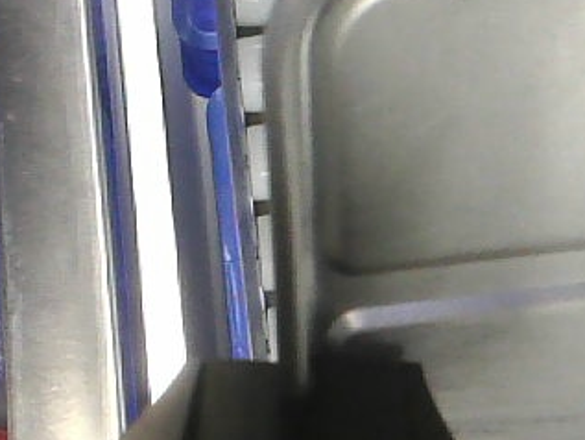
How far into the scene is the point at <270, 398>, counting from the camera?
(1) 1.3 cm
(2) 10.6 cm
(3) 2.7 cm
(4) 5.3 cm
(2) 10.6 cm
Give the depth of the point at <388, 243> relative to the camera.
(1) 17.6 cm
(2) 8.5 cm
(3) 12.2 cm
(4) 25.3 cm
(3) 12.2 cm
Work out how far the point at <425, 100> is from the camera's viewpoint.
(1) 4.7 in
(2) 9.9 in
(1) 4.7 in
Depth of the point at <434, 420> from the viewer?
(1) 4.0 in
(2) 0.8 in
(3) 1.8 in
(1) 4.0 in
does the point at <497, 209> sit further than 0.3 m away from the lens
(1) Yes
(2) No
(2) No
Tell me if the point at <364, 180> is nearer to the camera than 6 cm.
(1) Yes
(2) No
(2) No
